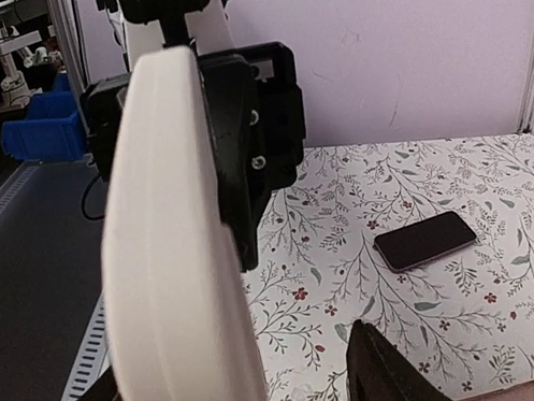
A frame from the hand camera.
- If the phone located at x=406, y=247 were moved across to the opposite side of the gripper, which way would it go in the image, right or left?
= left
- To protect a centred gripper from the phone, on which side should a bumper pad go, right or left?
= right
